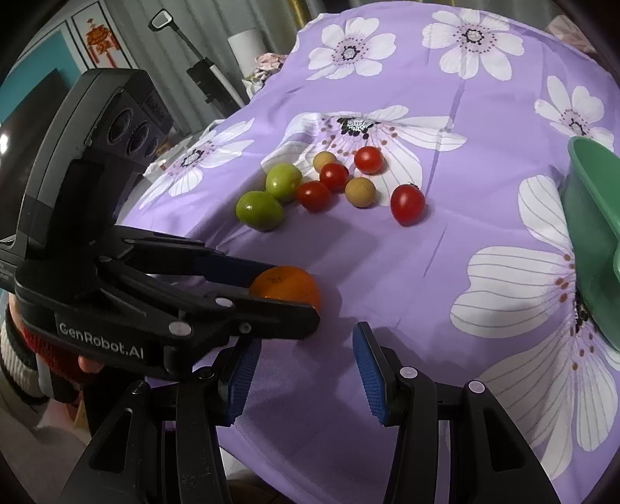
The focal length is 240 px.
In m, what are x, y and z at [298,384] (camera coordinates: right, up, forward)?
(-0.006, -0.067, 0.124)

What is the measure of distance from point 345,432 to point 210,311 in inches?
3.53

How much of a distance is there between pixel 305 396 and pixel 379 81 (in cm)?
54.1

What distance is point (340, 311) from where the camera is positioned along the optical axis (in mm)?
147

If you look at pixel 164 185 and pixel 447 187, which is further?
pixel 164 185

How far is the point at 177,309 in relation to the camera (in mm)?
76

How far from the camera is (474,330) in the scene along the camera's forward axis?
11.2 centimetres

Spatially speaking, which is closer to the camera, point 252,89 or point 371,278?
point 371,278

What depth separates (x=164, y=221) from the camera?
270 millimetres

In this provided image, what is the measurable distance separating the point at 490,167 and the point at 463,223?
72 millimetres

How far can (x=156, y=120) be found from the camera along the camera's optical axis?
9.2 cm

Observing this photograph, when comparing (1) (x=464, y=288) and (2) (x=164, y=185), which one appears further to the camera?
(2) (x=164, y=185)

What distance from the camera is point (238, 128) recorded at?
1.234 ft

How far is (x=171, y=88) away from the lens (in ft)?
4.468

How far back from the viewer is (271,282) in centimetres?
13.2

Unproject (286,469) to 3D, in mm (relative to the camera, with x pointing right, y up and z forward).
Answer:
(-12, -108, 93)

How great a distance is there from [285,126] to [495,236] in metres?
0.328
